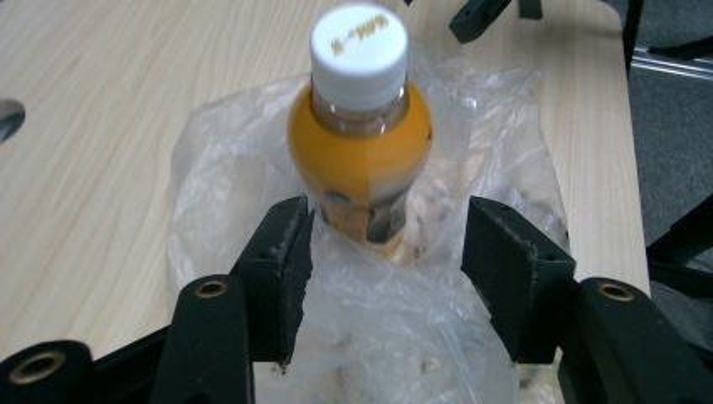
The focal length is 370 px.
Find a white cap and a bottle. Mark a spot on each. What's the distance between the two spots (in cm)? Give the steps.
White cap: at (360, 37), depth ≈ 10.8 cm
Bottle: at (360, 116), depth ≈ 12.0 cm
Offset across the image ≈ 2.1 cm
Depth offset = 12.0 − 10.8 = 1.2 cm
Distance = √(offset across the image² + depth offset²) = √(2.1² + 1.2²) = 2.4 cm
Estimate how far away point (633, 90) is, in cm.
109.2
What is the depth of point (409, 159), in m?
0.14
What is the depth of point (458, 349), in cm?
19.6
